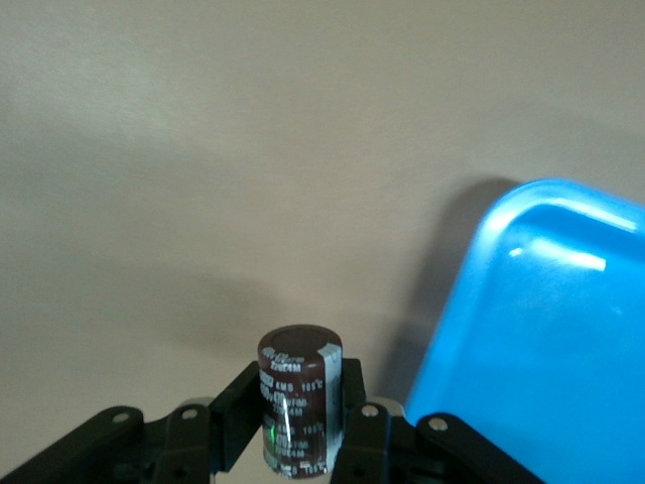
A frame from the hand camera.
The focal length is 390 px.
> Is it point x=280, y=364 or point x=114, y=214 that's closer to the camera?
point x=280, y=364
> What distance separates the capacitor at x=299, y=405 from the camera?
roughly 4.8in
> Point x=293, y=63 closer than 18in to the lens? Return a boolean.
true
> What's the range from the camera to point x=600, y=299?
roughly 9.0in
